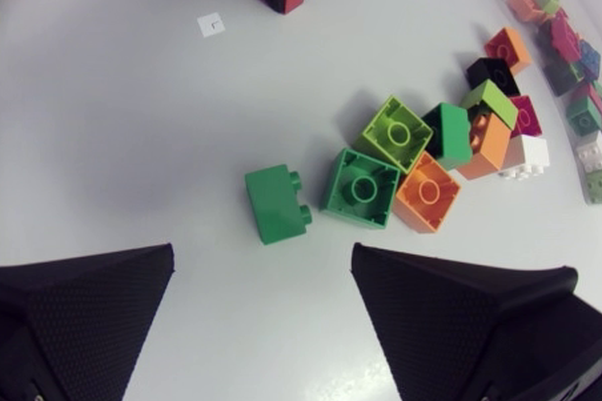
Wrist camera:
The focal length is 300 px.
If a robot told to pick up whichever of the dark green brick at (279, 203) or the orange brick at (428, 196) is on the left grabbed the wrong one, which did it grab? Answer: the orange brick
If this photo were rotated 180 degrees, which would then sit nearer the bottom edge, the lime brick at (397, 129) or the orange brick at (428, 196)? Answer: the lime brick
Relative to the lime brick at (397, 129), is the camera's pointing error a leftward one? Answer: yes
